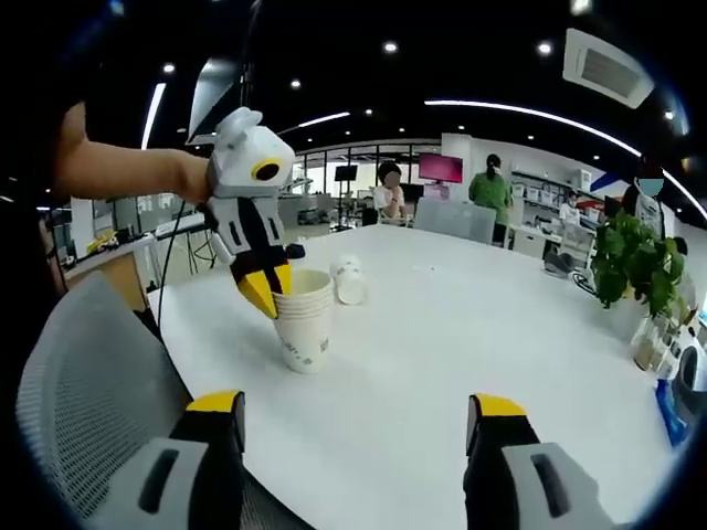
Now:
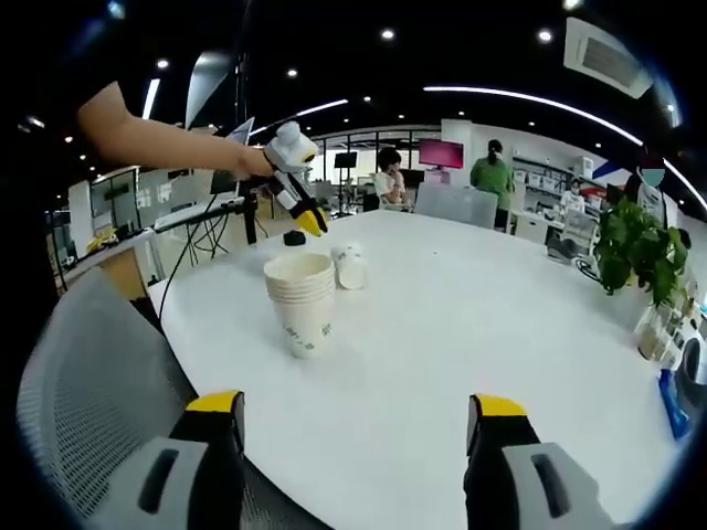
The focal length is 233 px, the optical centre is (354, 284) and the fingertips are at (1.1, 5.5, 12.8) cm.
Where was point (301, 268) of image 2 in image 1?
[299, 283]
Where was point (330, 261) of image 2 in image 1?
[329, 275]
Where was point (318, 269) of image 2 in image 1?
[317, 284]
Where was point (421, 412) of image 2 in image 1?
[419, 423]
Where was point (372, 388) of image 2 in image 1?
[370, 401]
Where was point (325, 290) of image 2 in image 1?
[323, 307]
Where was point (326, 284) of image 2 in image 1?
[324, 300]
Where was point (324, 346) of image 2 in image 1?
[322, 361]
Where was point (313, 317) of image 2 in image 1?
[311, 333]
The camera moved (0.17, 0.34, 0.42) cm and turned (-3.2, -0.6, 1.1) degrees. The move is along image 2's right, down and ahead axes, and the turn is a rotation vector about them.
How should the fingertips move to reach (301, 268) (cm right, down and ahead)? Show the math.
Same point in image 1: (299, 283)
Lens distortion: small
With the camera's turn undone = (299, 283) rotated by (3.2, 0.6, -1.1) degrees = (301, 271)
Parallax in y = 271 - 268 = 3 px, too small to triangulate
Depth ≈ 26.3 cm
Right of the camera ≈ -6.2 cm
Down from the camera ≈ -1.8 cm
From the fingertips = (right, down, depth) - fingertips = (-6.2, -1.8, 26.3) - (1.1, 5.5, 12.8) = (-7.3, -7.3, 13.5) cm
Between the fingers? no
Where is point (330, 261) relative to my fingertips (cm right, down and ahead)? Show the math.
Same point in image 1: (329, 275)
Lens distortion: small
With the camera's turn undone = (329, 275) rotated by (3.2, 0.6, -1.1) degrees = (331, 262)
Parallax in x = 331 - 330 = 1 px, too small to triangulate
Depth ≈ 24.0 cm
Right of the camera = (x - centre x) × depth / focal length = (330 - 354) × 24.0 / 233 = -2.5 cm
Down from the camera = (y - centre y) × depth / focal length = (261 - 284) × 24.0 / 233 = -2.4 cm
From the fingertips = (right, down, depth) - fingertips = (-2.5, -2.4, 24.0) - (1.1, 5.5, 12.8) = (-3.6, -7.9, 11.2) cm
Between the fingers? no
